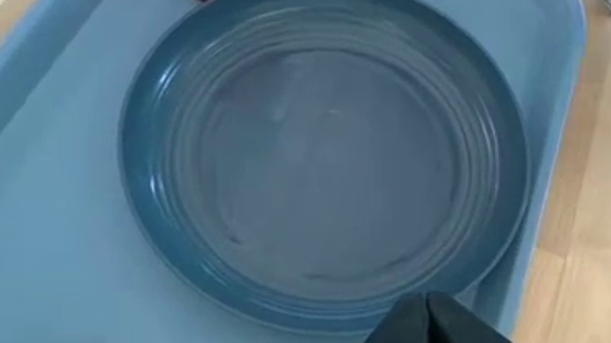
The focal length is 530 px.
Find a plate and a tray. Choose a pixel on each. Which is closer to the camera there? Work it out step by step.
Plate: at (324, 154), depth ≈ 34.2 cm
Tray: at (8, 275), depth ≈ 28.6 cm
Compare the depths: 28.6 < 34.2
Answer: tray
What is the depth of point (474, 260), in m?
0.32
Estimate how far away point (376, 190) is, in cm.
33.9
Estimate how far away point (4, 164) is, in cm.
30.9
